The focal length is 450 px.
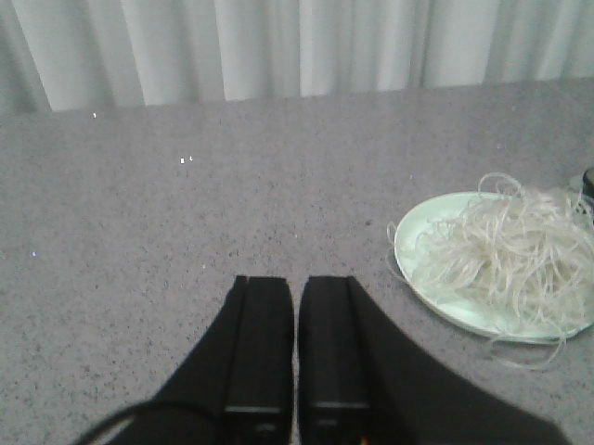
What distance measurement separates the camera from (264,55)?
28.53 inches

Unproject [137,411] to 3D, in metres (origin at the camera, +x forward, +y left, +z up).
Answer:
(0.070, 0.024, -0.032)

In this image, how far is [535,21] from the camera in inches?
28.40

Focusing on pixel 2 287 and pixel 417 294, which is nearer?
pixel 417 294

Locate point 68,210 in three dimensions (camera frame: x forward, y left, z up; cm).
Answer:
(53.5, 26.8, -1.0)

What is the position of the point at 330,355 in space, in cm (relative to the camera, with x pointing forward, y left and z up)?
(8.7, -0.6, -2.9)

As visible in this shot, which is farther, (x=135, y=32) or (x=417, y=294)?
(x=135, y=32)

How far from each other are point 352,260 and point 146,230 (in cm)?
22.8

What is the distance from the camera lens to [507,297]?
1.230 ft

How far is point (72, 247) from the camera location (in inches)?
19.03

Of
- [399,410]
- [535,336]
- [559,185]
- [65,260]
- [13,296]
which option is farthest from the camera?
[559,185]

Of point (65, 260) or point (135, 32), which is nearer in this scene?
point (65, 260)

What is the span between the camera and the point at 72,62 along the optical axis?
0.71 m

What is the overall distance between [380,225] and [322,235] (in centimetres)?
6.3

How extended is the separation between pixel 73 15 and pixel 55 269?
409mm

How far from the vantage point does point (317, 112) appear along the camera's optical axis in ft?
2.31

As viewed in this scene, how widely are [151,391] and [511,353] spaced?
28.0 centimetres

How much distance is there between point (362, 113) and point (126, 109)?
1.257 ft

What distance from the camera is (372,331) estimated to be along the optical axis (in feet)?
0.29

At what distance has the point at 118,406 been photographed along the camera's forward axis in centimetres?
34.3

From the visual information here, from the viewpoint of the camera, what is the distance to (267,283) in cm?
11.1

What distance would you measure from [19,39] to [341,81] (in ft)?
1.66

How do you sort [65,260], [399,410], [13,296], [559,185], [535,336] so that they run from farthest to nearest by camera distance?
[559,185] → [65,260] → [13,296] → [535,336] → [399,410]
